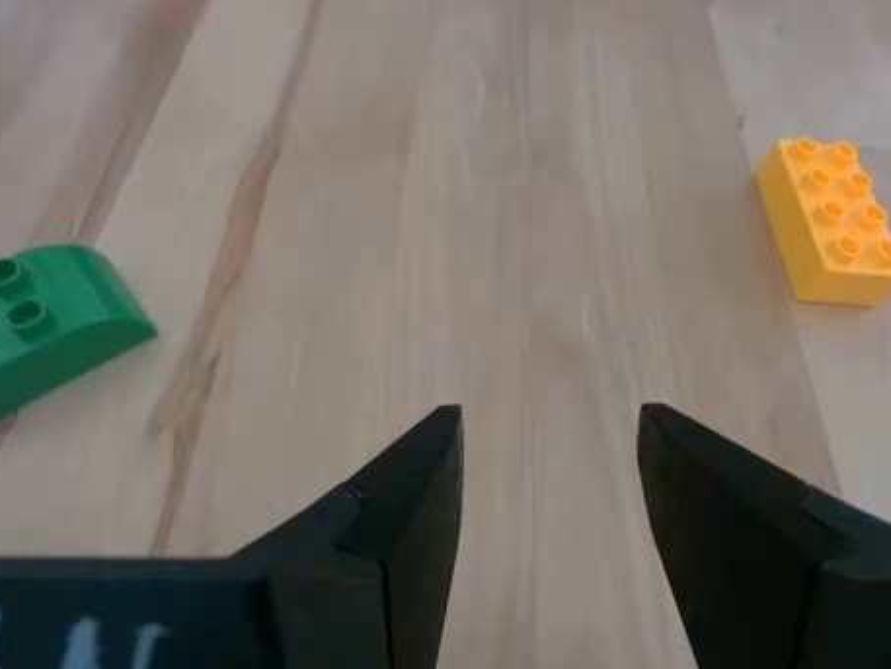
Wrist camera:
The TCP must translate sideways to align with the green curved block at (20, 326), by 12.0cm left.
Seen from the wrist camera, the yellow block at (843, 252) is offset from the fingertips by 10.0cm right.
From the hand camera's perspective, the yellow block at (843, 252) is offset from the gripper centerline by 0.7cm up.
